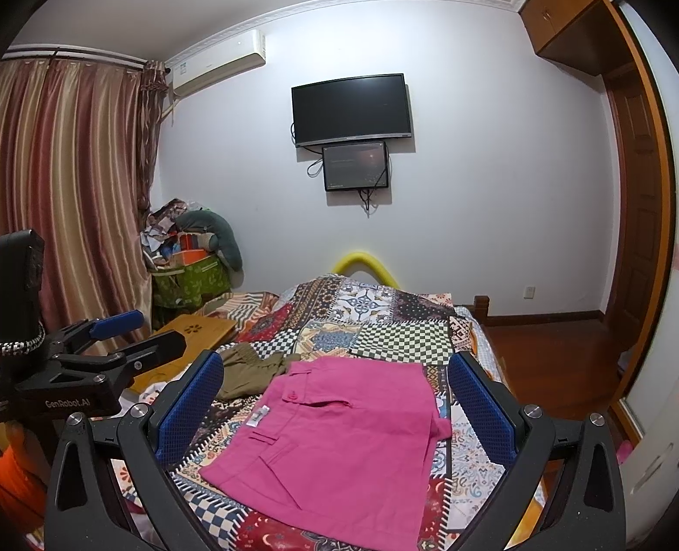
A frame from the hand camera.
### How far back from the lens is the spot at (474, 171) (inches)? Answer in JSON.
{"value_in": 56.8}

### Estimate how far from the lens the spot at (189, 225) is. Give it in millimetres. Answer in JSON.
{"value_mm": 1744}

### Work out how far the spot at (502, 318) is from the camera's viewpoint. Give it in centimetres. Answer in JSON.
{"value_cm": 168.5}

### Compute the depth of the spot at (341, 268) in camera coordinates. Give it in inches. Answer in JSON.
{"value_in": 70.7}

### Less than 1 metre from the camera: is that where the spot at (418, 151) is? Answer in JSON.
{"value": false}

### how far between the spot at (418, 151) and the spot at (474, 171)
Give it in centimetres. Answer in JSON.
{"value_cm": 38.0}

